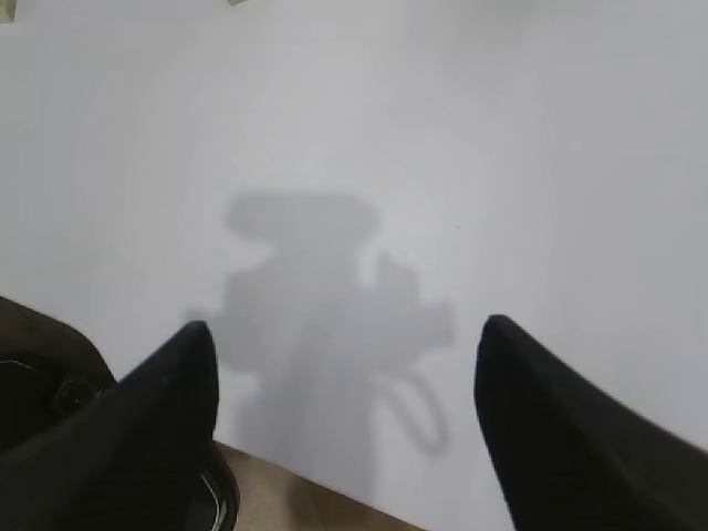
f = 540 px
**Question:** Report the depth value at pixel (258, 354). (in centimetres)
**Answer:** approx. 29.4 cm

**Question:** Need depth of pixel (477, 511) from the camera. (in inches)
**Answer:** approx. 11.2 in

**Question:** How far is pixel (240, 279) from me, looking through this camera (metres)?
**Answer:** approx. 0.304 m

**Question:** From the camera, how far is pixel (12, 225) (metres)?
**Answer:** approx. 0.298 m

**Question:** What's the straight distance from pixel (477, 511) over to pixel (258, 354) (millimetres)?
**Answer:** approx. 141 mm

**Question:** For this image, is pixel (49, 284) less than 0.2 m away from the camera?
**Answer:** no

